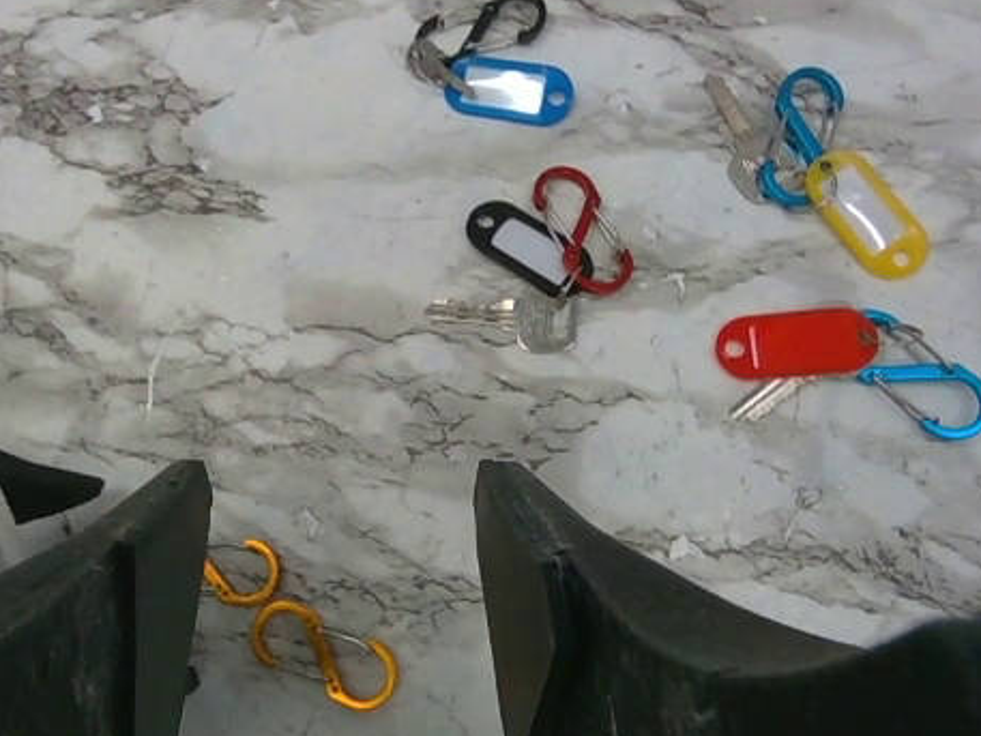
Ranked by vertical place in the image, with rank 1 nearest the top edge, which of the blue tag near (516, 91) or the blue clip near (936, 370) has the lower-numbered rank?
the blue tag
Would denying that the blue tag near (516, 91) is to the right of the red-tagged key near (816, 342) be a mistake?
no
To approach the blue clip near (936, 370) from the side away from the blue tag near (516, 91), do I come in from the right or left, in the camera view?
right
